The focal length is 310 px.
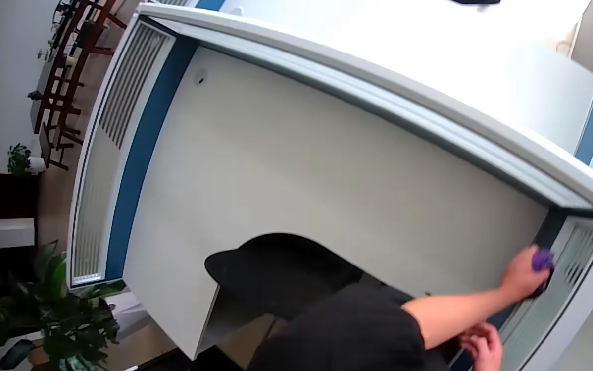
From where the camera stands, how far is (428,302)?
1.338ft

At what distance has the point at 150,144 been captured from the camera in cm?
128.4

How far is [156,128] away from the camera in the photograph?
1.271 m

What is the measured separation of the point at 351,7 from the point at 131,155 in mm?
1220

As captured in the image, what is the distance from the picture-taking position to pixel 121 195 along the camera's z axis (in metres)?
1.271

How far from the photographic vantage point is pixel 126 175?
1.246m

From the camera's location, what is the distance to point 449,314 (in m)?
0.401

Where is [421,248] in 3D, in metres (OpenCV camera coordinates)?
(0.332, 0.171, 0.758)

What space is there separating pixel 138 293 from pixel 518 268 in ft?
6.005

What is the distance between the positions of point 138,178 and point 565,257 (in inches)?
62.24

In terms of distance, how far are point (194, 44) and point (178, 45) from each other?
90 mm

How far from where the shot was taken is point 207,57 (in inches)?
47.36

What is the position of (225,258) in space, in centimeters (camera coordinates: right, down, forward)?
(-26.7, 26.1, 107.5)

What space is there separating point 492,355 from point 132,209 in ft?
4.912

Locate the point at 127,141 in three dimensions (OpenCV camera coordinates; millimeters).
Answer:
(-774, -197, 1211)

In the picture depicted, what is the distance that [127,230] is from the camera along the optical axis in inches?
52.98

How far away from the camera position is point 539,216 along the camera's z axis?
594 millimetres
